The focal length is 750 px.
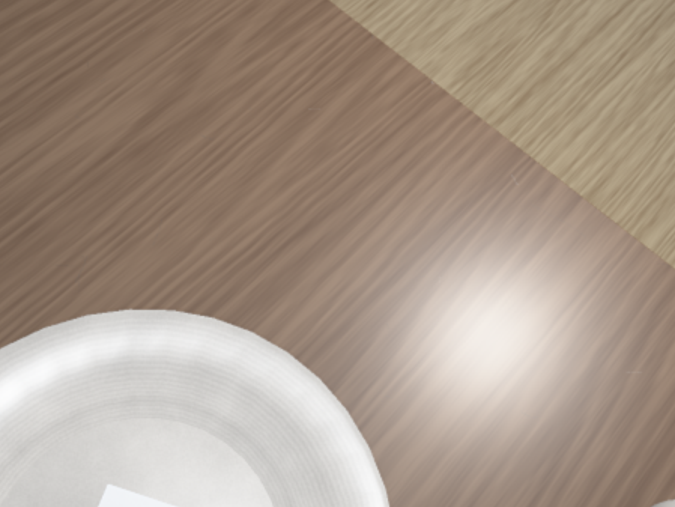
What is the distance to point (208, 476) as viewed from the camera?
0.305 metres

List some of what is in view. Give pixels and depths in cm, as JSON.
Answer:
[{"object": "plate", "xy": [149, 428], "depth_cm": 31.0}]

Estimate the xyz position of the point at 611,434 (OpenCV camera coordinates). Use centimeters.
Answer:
(12.3, 8.1, 33.6)

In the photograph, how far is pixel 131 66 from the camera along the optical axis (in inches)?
15.49

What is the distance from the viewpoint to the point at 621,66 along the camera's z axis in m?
1.551

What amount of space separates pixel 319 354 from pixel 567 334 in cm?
11.9

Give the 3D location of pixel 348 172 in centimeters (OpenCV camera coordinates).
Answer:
(0.5, -4.1, 38.0)

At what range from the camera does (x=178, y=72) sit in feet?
1.296

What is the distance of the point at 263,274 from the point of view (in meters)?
0.351

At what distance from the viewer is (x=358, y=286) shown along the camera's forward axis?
0.354m

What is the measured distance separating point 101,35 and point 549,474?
312 mm

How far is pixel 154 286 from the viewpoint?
0.342 meters

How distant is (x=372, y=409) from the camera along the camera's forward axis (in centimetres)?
32.8
